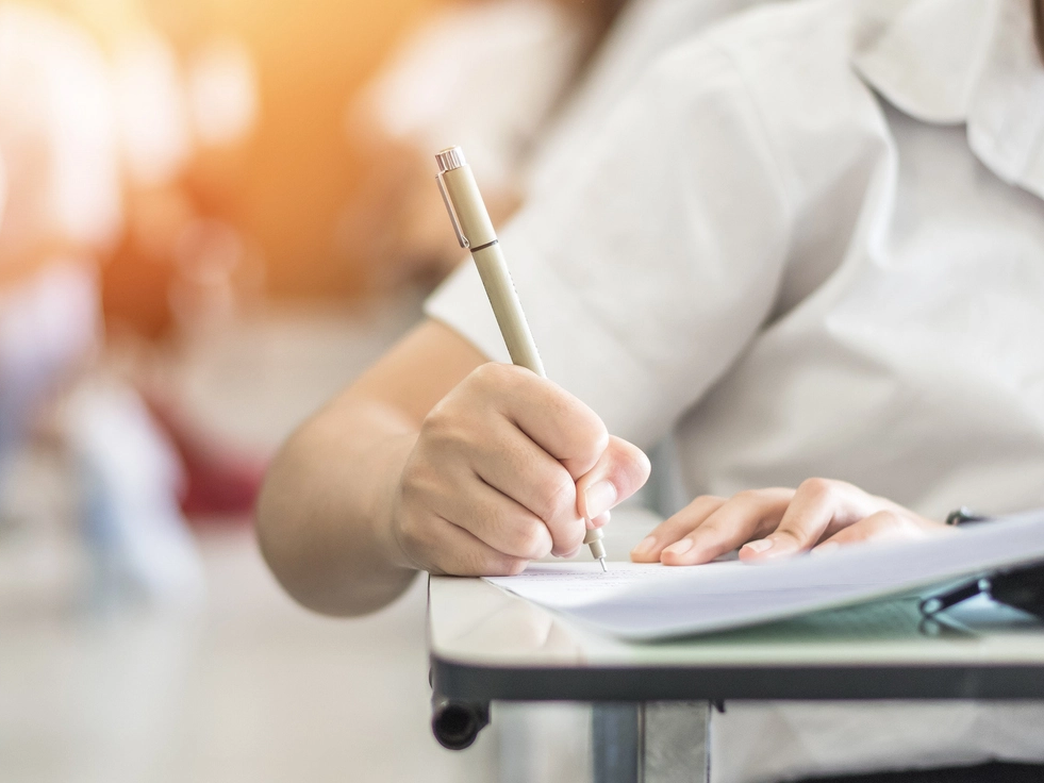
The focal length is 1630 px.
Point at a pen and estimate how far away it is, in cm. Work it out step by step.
Pixel: (494, 277)
Opposite edges: (444, 152), (607, 569)
Size in the image = sqrt((607 - 444)^2 + (569 - 152)^2) = 448 px
Physical size: about 12.4 cm
Distance from the camera = focal length * physical size / size in the image = 1630 * 12.4 / 448 = 45.1 cm
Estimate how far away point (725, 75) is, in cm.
57.1
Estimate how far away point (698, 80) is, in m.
0.572
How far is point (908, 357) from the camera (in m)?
0.542
